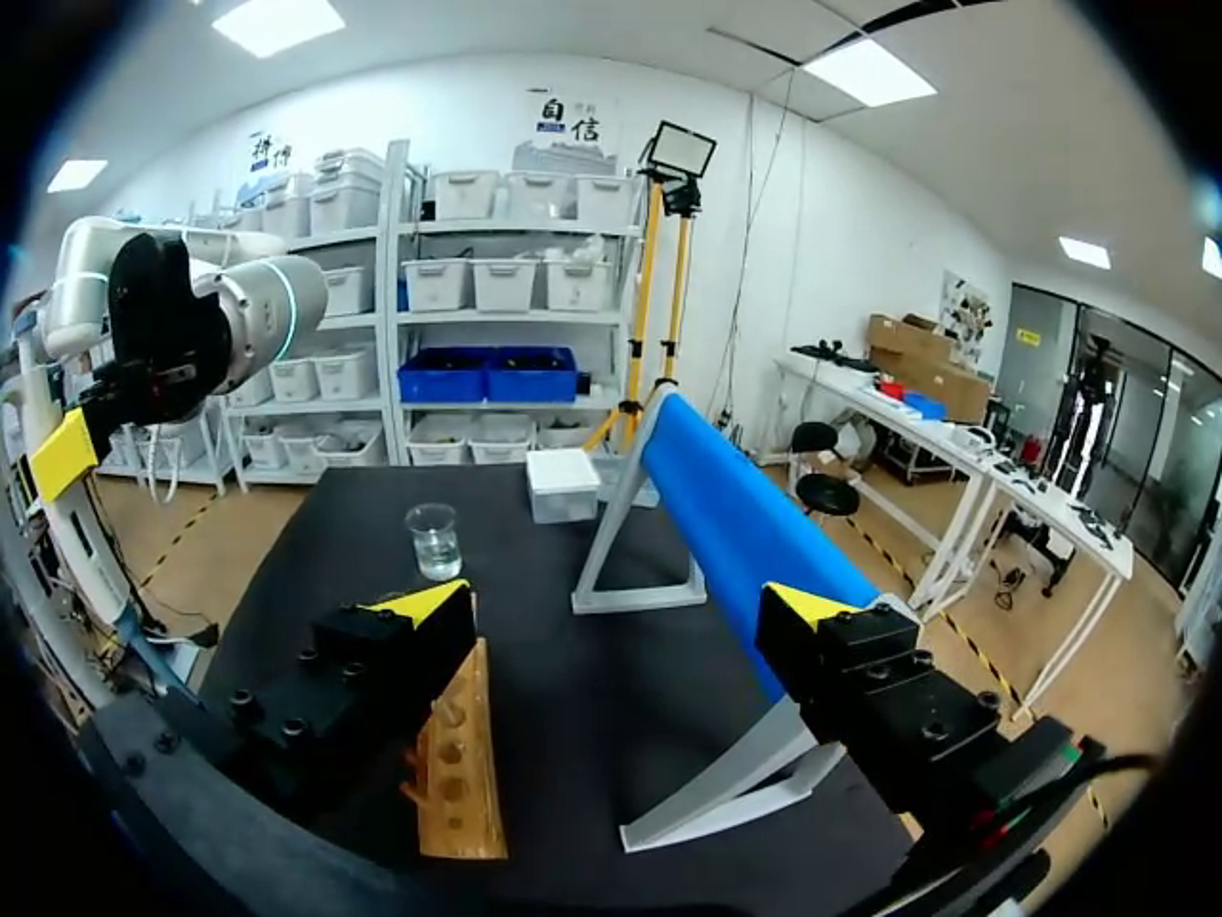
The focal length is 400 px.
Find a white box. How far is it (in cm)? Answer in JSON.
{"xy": [562, 476], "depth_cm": 61.4}
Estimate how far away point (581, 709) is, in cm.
32.4
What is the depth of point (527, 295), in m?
1.62
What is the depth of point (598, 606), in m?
0.44
